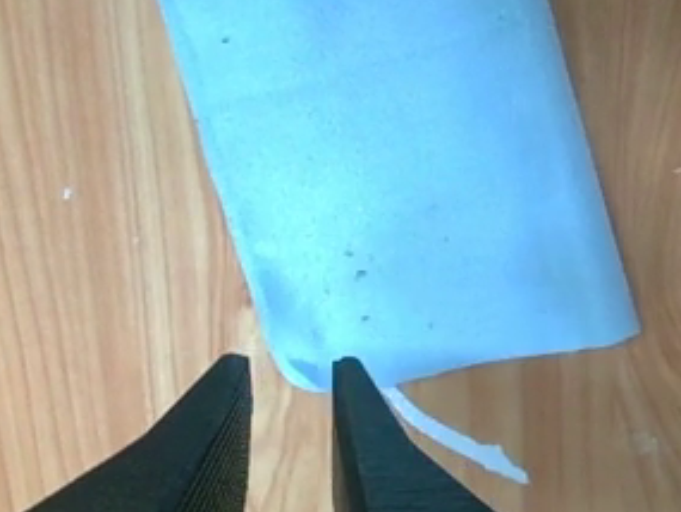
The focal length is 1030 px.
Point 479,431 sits 19.0 centimeters from the camera.
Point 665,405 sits 18.0 centimeters from the camera.
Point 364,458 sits 10.2 centimeters from the camera.
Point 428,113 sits 17.8 centimeters from the camera.
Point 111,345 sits 20.5 centimeters from the camera.
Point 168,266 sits 19.9 centimeters from the camera.
